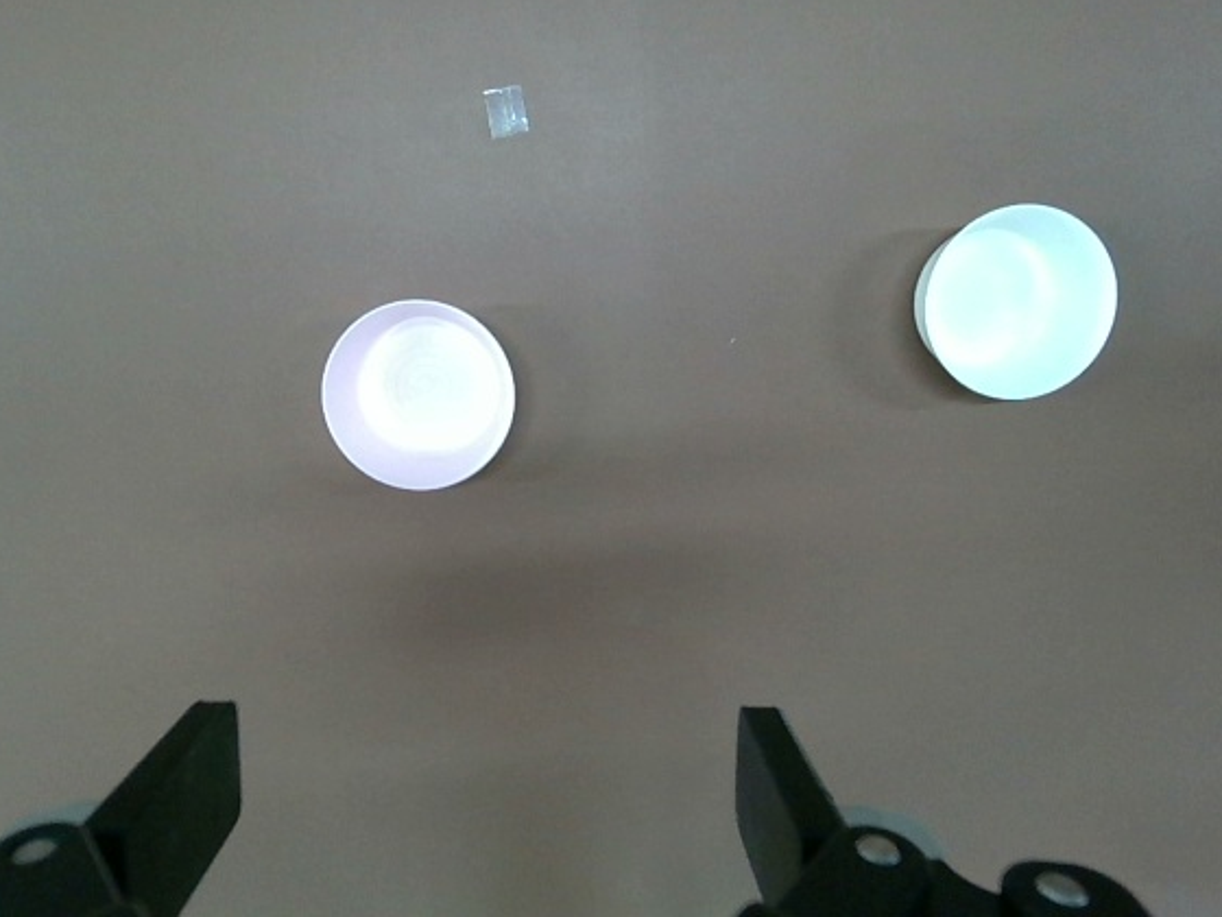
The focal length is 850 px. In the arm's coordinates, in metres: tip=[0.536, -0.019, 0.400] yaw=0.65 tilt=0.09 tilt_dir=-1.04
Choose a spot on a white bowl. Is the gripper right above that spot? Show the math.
White bowl: at (415, 383)
Going straight down, the gripper lands at: (537, 385)
Gap right in the image ≈ -0.081 m
Gap up in the image ≈ 0.003 m
Image right, in the arm's axes = (cos(yaw), sin(yaw)) = (cos(0.65), sin(0.65)) = (0.796, 0.605)
Image up, in the arm's axes = (-sin(yaw), cos(yaw)) = (-0.605, 0.796)
Move = gap right × image right + gap up × image up = -0.081 × (0.796, 0.605) + 0.003 × (-0.605, 0.796) = (-0.066, -0.047) m
Target = tip + move = (0.536, -0.019) + (-0.066, -0.047) = (0.470, -0.066) m
Length of the move = √((-0.066)² + (-0.047)²) = 0.081 m
Lined up (within 0.02 m)? 0.081 ≥ 0.02, so no
